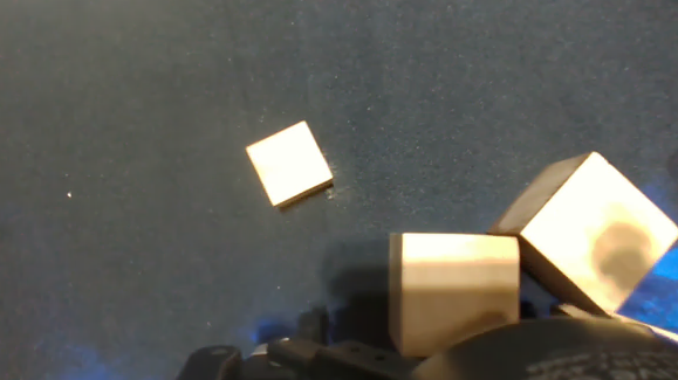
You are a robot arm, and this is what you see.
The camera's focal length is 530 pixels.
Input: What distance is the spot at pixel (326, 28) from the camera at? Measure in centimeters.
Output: 27.6 centimetres from the camera.
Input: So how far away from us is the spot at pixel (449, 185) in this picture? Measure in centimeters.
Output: Roughly 27.1 centimetres.
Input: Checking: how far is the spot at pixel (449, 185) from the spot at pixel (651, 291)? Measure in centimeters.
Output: Straight line: 11.6 centimetres.
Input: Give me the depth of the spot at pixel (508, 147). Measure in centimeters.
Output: The camera is 27.3 centimetres from the spot at pixel (508, 147).
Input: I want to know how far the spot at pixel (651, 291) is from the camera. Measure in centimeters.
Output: The depth is 26.9 centimetres.
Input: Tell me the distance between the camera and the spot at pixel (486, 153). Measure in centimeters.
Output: It's 27.3 centimetres away.
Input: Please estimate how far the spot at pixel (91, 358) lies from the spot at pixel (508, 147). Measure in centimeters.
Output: My estimate is 23.3 centimetres.
